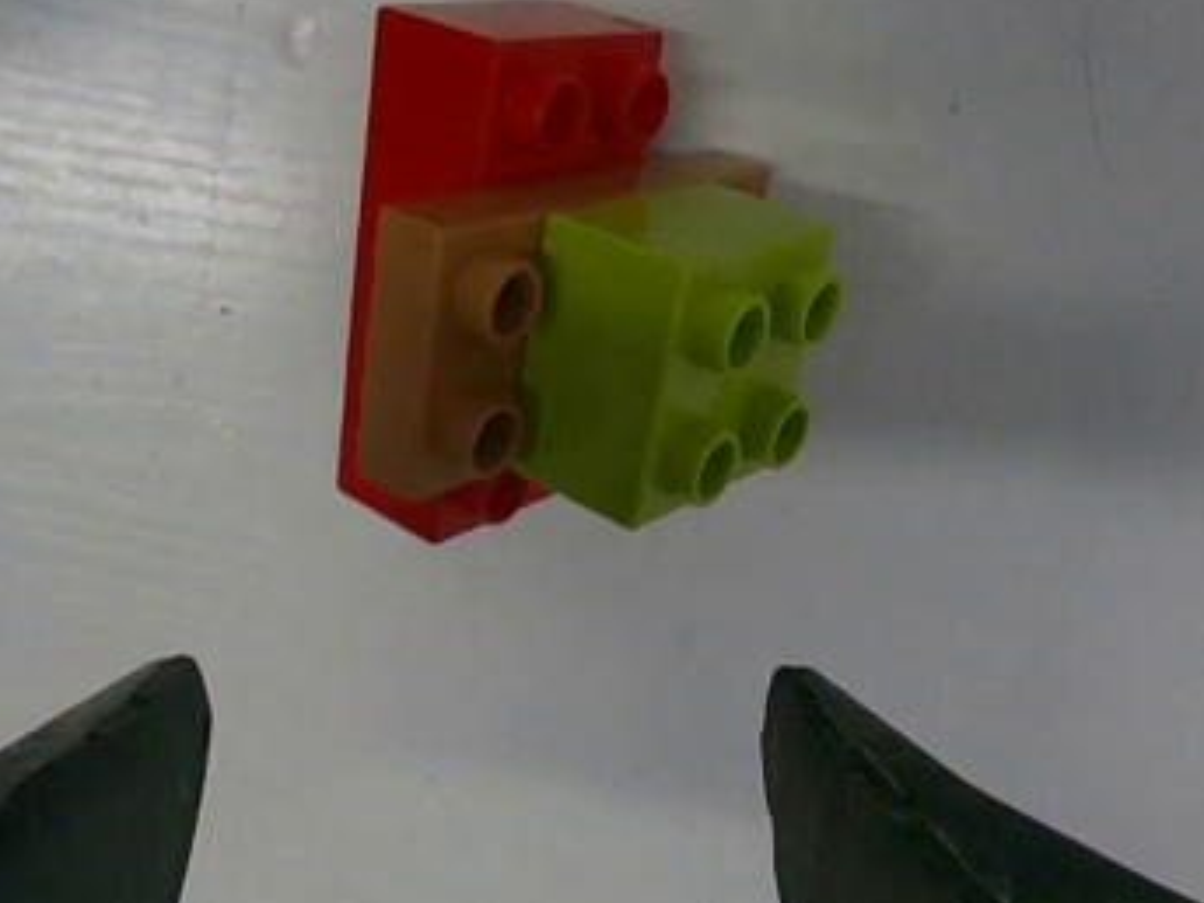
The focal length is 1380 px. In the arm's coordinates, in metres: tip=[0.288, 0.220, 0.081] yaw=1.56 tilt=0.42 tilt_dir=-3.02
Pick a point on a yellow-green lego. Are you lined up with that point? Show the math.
Yellow-green lego: pixel (691, 299)
Where the gripper would land: (522, 453)
Error right in the picture: about 0.022 m
Error up in the picture: about 0.040 m
Picture right, in the arm's axes = (cos(yaw), sin(yaw)) = (cos(1.56), sin(1.56)) = (0.011, 1.000)
Picture up, in the arm's axes = (-sin(yaw), cos(yaw)) = (-1.000, 0.011)
Move = error right * picture right + error up * picture up = 0.022 * (0.011, 1.000) + 0.040 * (-1.000, 0.011) = (-0.040, 0.022) m
Target = tip + move = (0.288, 0.220) + (-0.040, 0.022) = (0.248, 0.242) m
Distance to move = sqrt((-0.040)^2 + 0.022^2) = 0.046 m
Lined up (within 0.02 m)? 0.046 >= 0.02, so no
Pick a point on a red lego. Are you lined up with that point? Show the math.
Red lego: pixel (512, 89)
Where the gripper would land: (522, 453)
Error right in the picture: about 0.001 m
Error up in the picture: about 0.059 m
Picture right, in the arm's axes = (cos(yaw), sin(yaw)) = (cos(1.56), sin(1.56)) = (0.011, 1.000)
Picture up, in the arm's axes = (-sin(yaw), cos(yaw)) = (-1.000, 0.011)
Move = error right * picture right + error up * picture up = 0.001 * (0.011, 1.000) + 0.059 * (-1.000, 0.011) = (-0.059, 0.002) m
Target = tip + move = (0.288, 0.220) + (-0.059, 0.002) = (0.229, 0.222) m
Distance to move = sqrt((-0.059)^2 + 0.002^2) = 0.059 m
Lined up (within 0.02 m)? 0.059 >= 0.02, so no
